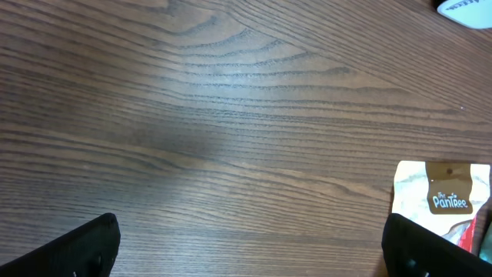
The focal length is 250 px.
(1) What lateral offset do the fingertips have to make up to be aligned with the packet (m)?
Solution: 0.254 m right
(2) I want to know how far the packet is from the camera. (Unit: m)
Solution: ~0.322 m
